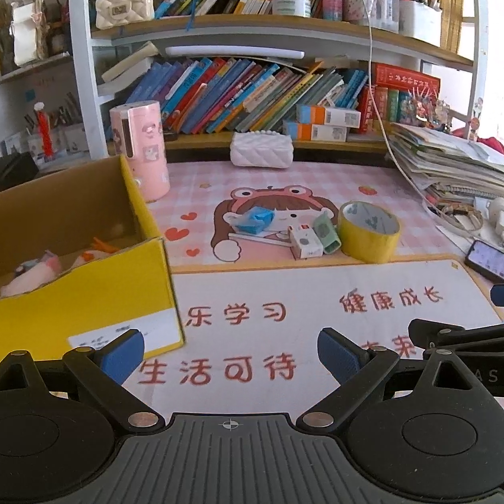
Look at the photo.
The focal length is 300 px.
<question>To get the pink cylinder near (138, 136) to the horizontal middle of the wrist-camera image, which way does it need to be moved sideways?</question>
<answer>right</answer>
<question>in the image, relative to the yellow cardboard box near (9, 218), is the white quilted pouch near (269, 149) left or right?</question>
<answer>right</answer>
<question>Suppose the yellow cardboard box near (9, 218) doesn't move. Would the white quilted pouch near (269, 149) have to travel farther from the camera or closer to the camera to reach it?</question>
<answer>closer</answer>
